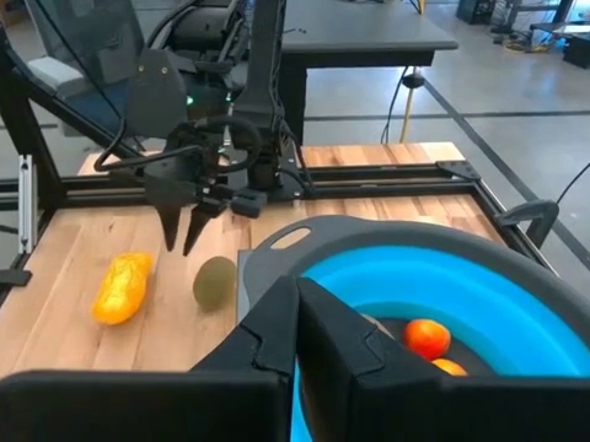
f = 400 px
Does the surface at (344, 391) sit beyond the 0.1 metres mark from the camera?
no
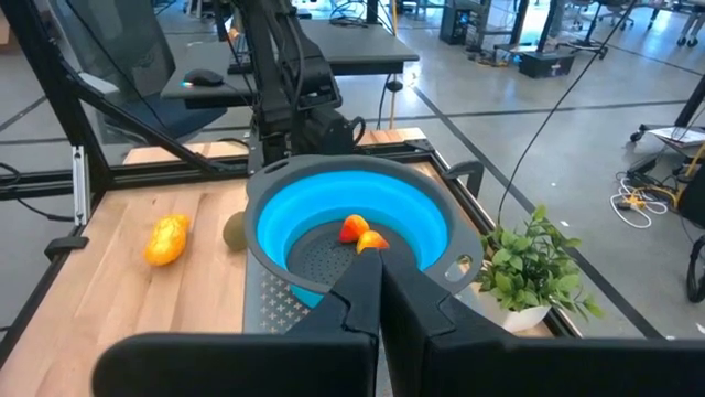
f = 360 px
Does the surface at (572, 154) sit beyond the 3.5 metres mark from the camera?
no
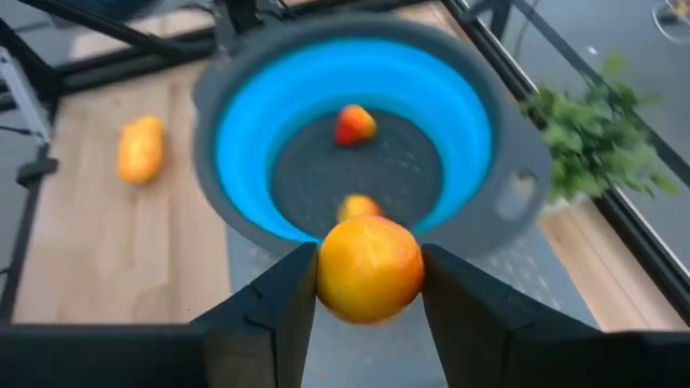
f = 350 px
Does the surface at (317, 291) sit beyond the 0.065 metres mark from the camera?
yes
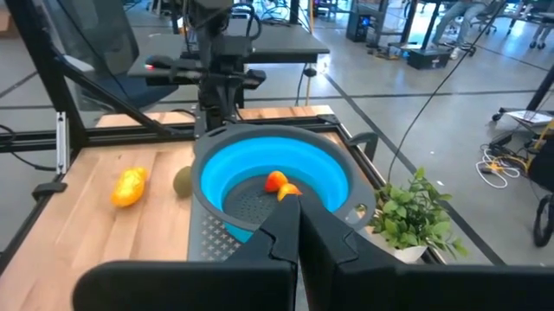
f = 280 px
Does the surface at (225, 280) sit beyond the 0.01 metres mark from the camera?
yes
